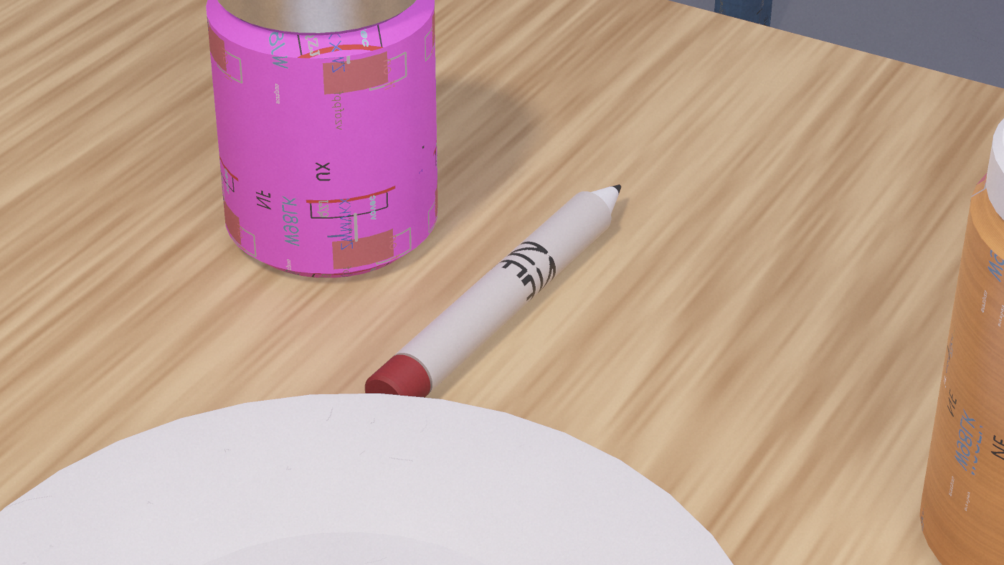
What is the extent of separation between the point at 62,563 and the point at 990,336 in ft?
0.794

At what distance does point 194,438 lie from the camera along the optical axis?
1.852ft

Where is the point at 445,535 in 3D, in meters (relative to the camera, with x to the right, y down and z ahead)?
(-0.015, 0.068, 0.546)

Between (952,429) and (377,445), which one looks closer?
(952,429)

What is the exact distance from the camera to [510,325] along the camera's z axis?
631 mm

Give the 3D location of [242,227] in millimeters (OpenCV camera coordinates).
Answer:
(-83, -17, 648)

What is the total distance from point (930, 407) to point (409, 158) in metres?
0.176

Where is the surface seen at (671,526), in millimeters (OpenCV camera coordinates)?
(45, 64, 536)

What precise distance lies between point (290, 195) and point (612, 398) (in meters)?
0.118

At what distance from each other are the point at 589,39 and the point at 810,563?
0.295m

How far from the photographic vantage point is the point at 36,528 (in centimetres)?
53.5

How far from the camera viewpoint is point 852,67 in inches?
30.13

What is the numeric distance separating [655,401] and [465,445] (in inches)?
2.66

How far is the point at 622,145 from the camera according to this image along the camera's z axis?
2.357ft

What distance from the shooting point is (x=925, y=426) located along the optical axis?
1.944ft

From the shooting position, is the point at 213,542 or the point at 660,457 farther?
the point at 660,457

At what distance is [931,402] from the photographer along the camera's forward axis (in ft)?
1.973

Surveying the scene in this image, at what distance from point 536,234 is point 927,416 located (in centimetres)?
13.6

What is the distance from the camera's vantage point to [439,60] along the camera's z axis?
76.8cm

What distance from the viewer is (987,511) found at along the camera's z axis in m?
0.513
